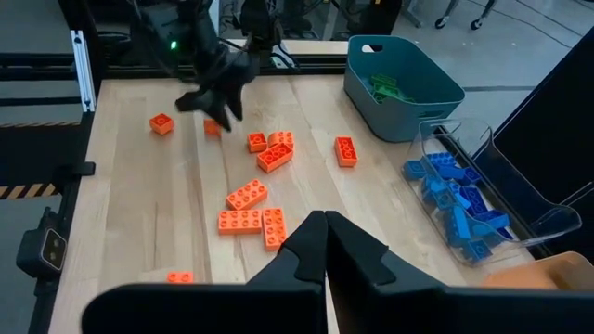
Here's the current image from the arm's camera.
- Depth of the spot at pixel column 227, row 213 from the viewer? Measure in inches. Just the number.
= 18.2
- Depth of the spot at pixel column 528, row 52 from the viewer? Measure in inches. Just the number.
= 133.2
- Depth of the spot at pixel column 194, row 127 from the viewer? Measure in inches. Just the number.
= 23.5
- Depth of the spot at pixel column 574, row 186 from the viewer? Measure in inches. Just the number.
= 49.9
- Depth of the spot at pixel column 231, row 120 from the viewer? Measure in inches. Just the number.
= 24.8
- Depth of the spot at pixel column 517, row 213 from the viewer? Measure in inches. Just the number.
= 21.6
